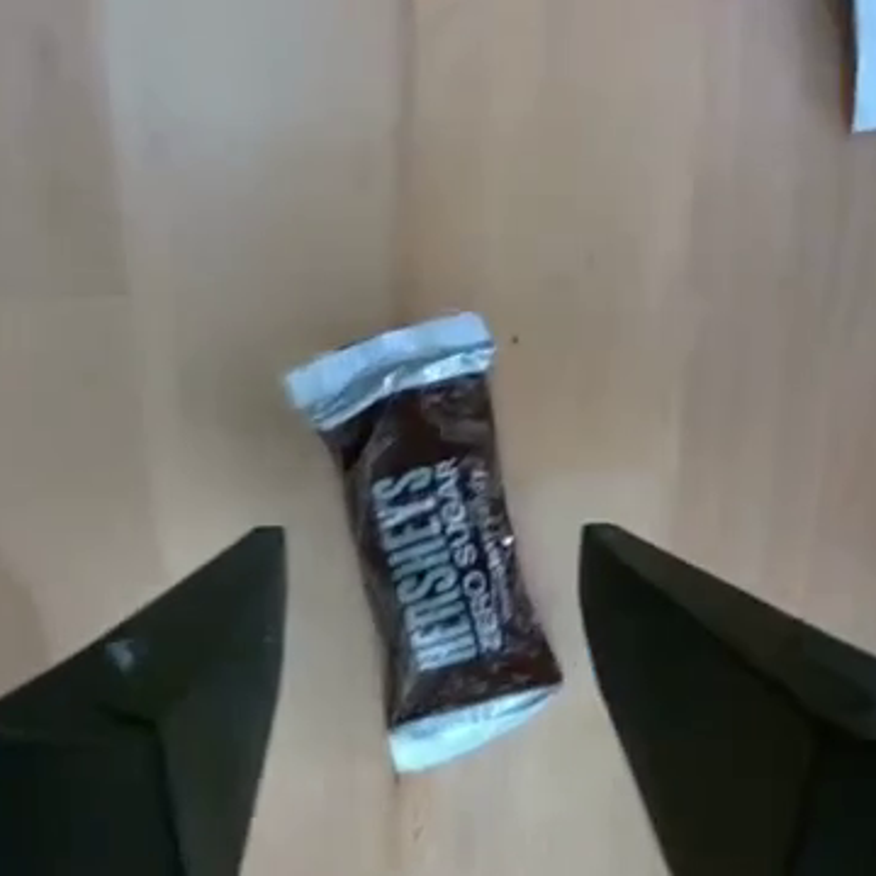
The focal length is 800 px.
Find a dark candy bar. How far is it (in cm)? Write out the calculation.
Position in the image: (444, 619)
Opposite edges: (380, 333), (496, 735)
Size in the image = sqrt((496 - 380)^2 + (735 - 333)^2) = 418 px
Real size: about 6.9 cm
Depth = focal length * real size / size in the image = 800 * 6.9 / 418 = 13.2 cm
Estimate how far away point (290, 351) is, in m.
0.13
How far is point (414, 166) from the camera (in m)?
0.12
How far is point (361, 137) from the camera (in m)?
0.12
